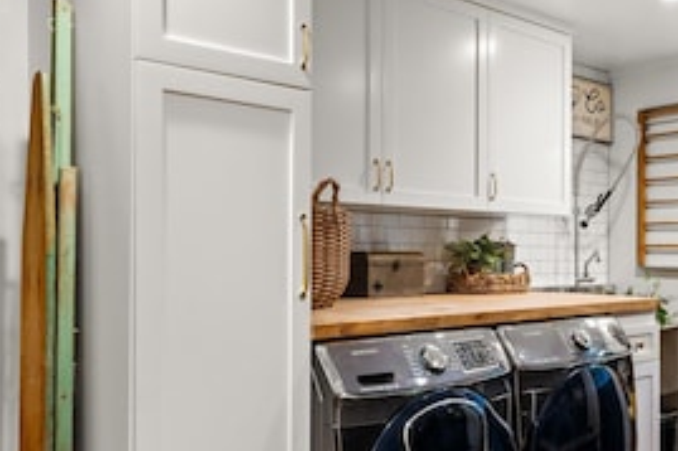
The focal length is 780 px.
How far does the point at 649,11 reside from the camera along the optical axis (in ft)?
11.5

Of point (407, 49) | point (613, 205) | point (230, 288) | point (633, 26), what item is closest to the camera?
point (230, 288)

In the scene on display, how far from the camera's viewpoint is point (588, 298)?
3.09 m

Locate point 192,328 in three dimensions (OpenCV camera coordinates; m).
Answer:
(-0.34, 0.26, 1.94)

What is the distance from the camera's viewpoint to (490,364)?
2.35m

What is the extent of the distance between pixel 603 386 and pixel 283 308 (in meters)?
1.29

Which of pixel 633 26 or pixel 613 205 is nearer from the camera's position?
pixel 633 26

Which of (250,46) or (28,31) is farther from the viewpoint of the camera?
(28,31)

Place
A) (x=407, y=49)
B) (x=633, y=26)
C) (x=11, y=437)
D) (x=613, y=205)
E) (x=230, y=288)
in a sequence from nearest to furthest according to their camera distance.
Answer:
(x=230, y=288), (x=11, y=437), (x=407, y=49), (x=633, y=26), (x=613, y=205)

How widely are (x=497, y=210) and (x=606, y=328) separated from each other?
78 centimetres

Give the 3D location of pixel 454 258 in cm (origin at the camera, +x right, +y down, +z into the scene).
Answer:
(54, 15, 358)

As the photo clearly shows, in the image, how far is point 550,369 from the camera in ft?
8.21

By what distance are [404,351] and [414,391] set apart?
0.42ft

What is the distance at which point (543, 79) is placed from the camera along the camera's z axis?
3573mm

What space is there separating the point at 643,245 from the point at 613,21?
4.41ft

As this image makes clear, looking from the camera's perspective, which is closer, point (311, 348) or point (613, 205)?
point (311, 348)

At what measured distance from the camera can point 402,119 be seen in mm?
3074

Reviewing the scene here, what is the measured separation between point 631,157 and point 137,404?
3.45 m

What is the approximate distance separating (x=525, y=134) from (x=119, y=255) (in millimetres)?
2088

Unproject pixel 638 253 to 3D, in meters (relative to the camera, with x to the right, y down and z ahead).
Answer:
(1.74, 0.16, 4.36)

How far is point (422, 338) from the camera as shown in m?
2.29

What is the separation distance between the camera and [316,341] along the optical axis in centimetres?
214

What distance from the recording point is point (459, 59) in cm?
326
